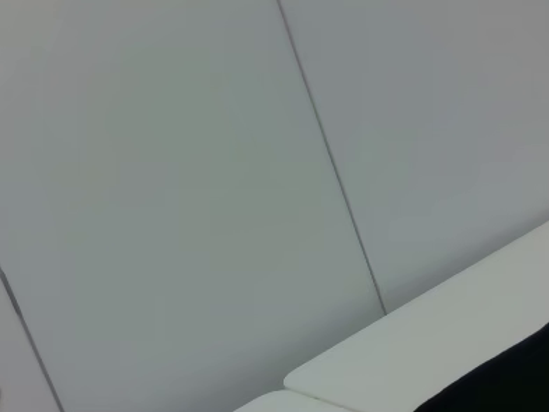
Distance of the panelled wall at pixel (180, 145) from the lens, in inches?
Looks like 34.9 in.
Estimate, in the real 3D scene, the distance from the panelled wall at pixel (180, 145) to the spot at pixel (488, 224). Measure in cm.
My estimate is 41.9 cm.
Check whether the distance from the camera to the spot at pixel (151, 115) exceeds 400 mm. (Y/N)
Y
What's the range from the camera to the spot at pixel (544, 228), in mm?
Estimated at 1075 mm.
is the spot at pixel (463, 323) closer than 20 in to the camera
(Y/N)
N
